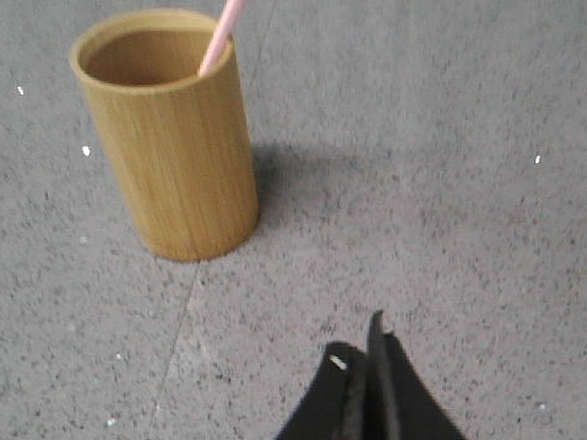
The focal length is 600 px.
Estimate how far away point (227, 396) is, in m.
0.320
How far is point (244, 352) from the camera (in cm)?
33.8
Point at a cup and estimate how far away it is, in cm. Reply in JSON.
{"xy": [173, 128], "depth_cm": 30.5}
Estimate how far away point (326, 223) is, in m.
0.405
